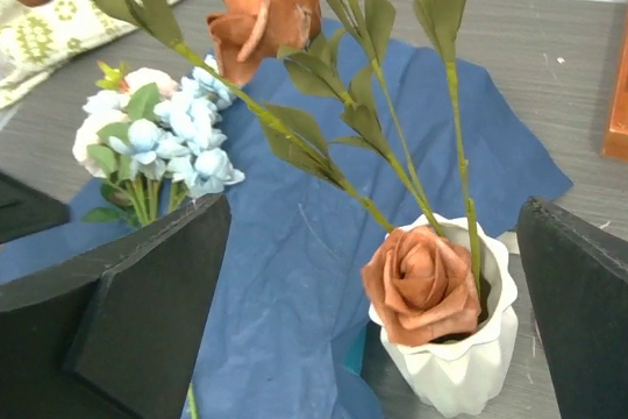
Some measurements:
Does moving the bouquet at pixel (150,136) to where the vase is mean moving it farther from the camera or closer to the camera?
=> closer
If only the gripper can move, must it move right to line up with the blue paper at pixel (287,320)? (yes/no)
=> no
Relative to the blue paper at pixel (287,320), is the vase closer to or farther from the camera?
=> closer
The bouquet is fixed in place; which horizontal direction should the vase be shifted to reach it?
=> left
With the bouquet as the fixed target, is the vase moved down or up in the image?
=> up
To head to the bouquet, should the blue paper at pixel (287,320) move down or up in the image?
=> up
